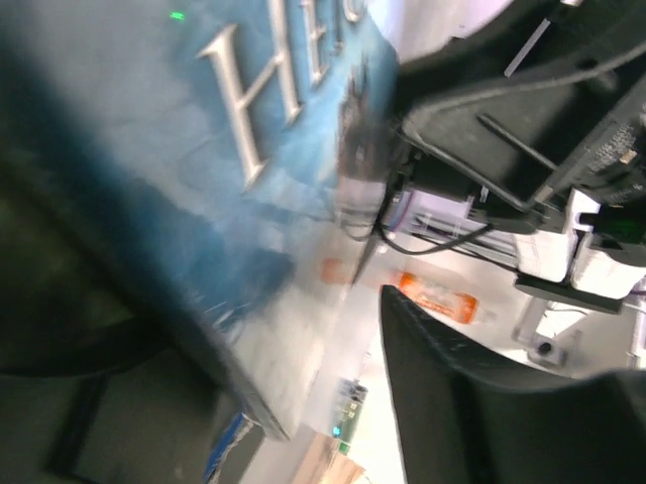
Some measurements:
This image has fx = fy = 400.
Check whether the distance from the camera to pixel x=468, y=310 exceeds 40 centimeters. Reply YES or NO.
YES
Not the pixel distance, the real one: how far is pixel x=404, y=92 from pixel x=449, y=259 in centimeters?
69.5
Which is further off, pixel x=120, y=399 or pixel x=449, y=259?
pixel x=449, y=259
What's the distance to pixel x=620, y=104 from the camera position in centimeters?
16.7
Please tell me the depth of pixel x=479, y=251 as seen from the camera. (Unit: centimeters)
67.1
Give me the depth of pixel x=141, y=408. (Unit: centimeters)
7.4
